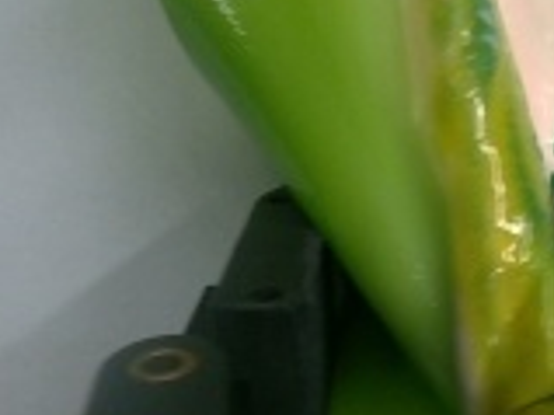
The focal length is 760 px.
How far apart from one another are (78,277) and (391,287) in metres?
0.045

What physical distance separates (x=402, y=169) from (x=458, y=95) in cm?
1.1

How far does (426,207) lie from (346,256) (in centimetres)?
1.0

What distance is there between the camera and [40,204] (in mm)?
105

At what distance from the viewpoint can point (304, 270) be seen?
3.11 inches

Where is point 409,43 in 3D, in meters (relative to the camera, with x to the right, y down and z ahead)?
(0.015, -0.018, 0.083)

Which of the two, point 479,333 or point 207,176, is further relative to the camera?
point 207,176

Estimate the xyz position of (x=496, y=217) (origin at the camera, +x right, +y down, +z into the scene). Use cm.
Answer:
(2.4, 0.1, 7.9)

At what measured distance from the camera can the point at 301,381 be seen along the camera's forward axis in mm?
74

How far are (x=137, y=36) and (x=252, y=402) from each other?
0.061 m

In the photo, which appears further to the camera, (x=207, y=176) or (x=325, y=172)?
(x=207, y=176)

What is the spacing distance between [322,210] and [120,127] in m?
0.039

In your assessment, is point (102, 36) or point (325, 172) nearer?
point (325, 172)

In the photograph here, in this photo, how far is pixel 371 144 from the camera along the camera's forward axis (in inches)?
3.14

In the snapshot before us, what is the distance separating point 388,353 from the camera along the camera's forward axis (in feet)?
0.289

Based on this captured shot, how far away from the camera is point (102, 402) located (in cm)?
6.8

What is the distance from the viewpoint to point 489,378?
75 mm

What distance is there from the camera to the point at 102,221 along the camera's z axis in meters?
0.105

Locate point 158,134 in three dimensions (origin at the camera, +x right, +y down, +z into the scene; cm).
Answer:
(-1.6, -1.0, 11.0)

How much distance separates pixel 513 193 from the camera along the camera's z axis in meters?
0.080
